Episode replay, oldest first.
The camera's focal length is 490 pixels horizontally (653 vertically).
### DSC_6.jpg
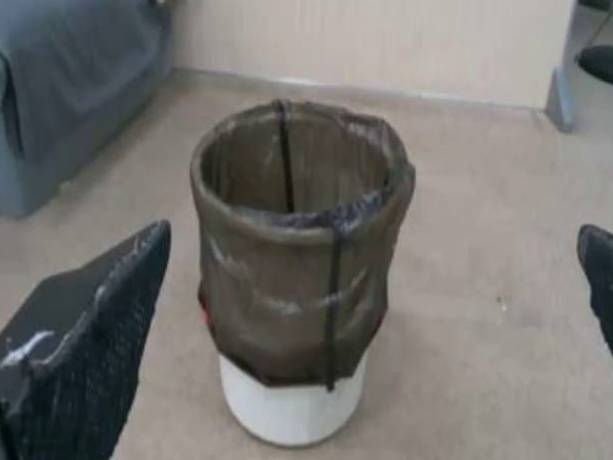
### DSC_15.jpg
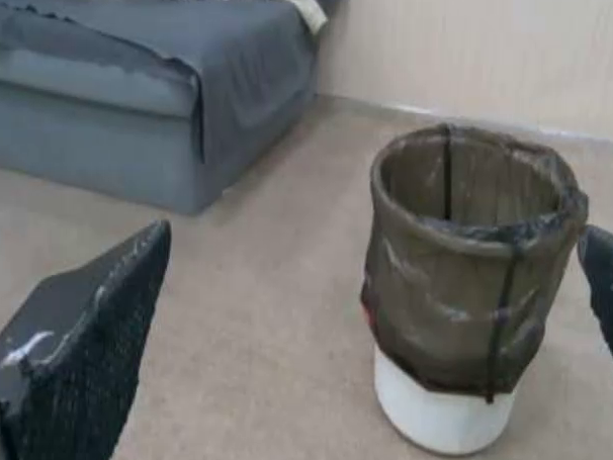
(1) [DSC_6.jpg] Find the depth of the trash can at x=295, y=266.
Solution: 47.8 cm
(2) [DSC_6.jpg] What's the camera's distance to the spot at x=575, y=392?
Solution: 68.7 cm
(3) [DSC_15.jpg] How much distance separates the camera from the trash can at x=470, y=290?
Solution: 51.7 cm
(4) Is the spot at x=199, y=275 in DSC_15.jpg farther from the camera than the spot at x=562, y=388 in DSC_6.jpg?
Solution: Yep
